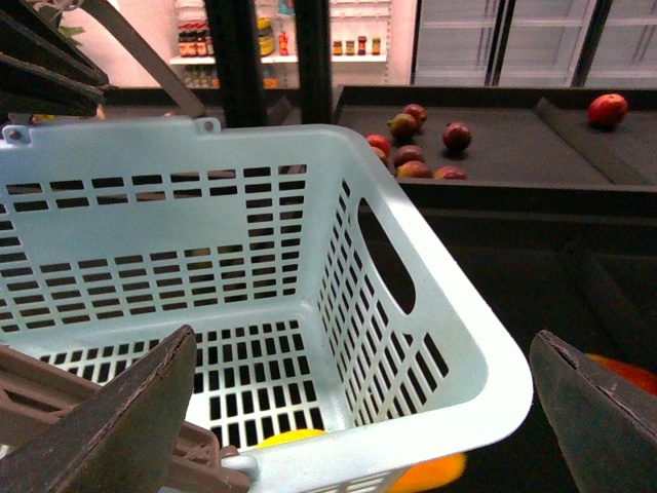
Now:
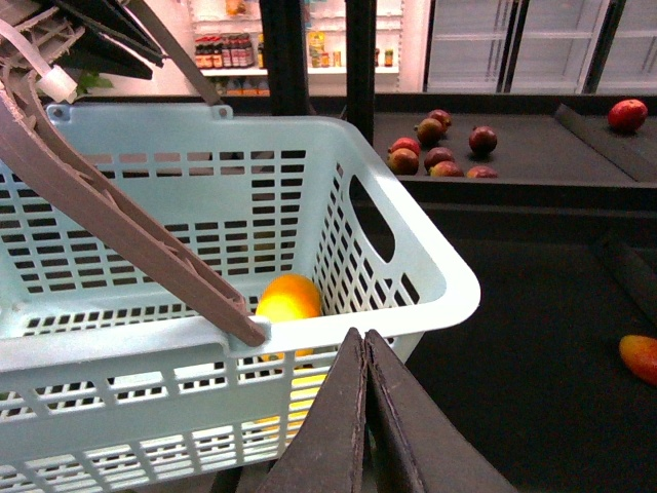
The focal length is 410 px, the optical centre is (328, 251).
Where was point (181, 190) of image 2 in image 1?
[165, 216]
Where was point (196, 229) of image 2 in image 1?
[186, 256]
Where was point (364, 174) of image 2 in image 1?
[375, 197]
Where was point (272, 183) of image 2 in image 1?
[269, 202]
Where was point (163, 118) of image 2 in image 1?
[141, 136]
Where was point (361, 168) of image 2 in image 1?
[371, 190]
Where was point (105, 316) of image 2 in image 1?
[89, 356]
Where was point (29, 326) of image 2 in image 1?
hidden
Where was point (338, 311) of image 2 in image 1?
[347, 351]
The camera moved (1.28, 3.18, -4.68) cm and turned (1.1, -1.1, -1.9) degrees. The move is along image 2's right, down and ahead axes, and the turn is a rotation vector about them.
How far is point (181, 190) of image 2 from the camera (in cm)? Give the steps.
Match in image 1: (165, 216)
Lens distortion: small
Corrected for the turn = (165, 216) rotated by (-1.1, 1.1, 1.9) degrees = (175, 219)
Parallax in y = 219 - 190 = 29 px
Pixels from centre = 219 - 251 = -32 px
Depth = (focal length * move down - pixels from centre * move ahead) / parallax = (410 * 3.18 - (-32) * (-4.68)) / 29 = (1303.8 - 149.76) / 29 = 1154.04 / 29 = 39.8 cm
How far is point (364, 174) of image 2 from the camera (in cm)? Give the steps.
Match in image 1: (375, 197)
Lens distortion: small
Corrected for the turn = (375, 197) rotated by (-1.1, 1.1, 1.9) degrees = (385, 207)
Parallax in y = 207 - 174 = 33 px
Pixels from centre = 207 - 251 = -44 px
Depth = (focal length * move down - pixels from centre * move ahead) / parallax = (410 * 3.18 - (-44) * (-4.68)) / 33 = (1303.8 - 205.92) / 33 = 1097.88 / 33 = 33.3 cm
